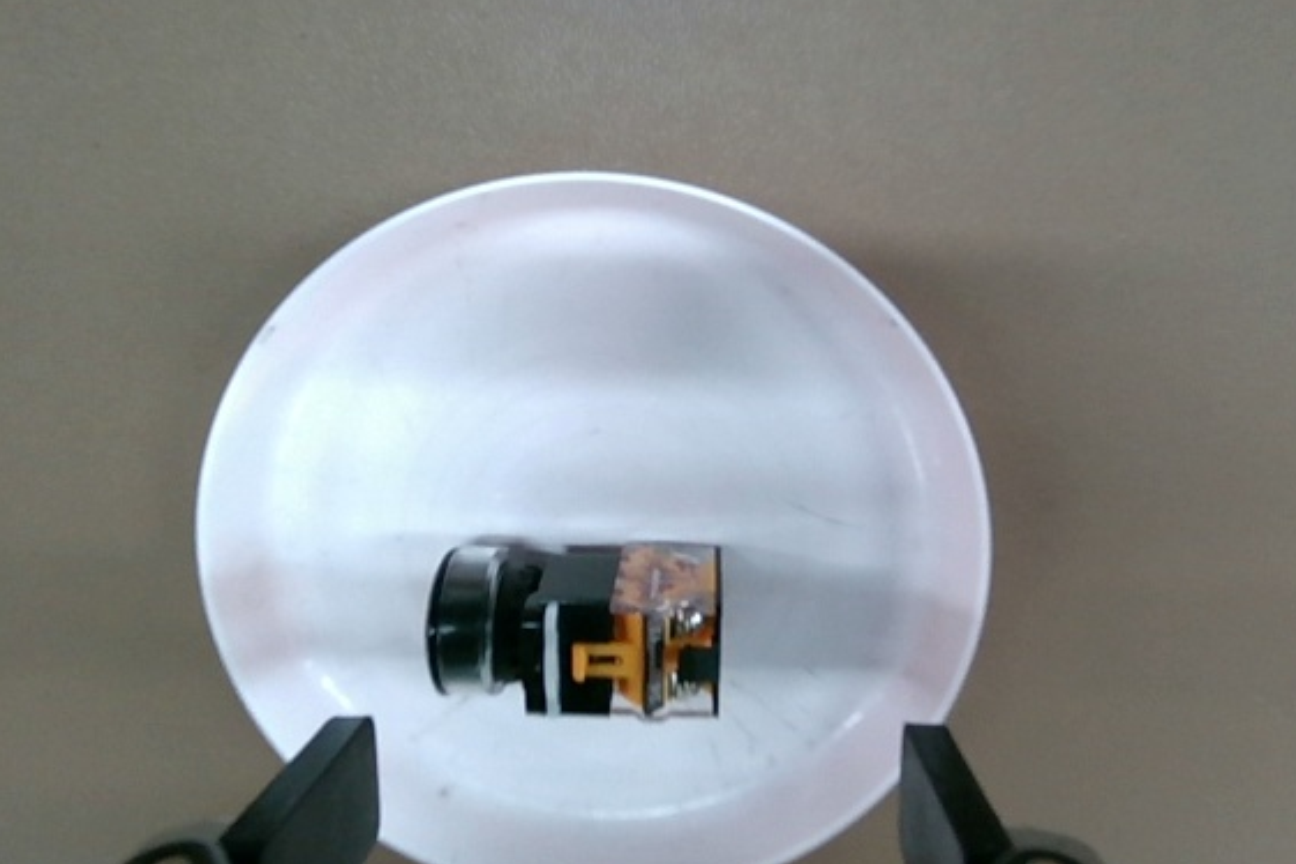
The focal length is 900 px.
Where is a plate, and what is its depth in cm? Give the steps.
Pixel: (724, 347)
Edge pixels: (197, 538), (989, 538)
Apparent size = 989 - 197 = 792 px
Physical size ≈ 18.1 cm
Distance = focal length * physical size / apparent size = 900 * 18.1 / 792 = 20.6 cm
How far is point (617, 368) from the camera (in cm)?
21.2
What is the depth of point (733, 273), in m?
0.204
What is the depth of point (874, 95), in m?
0.199
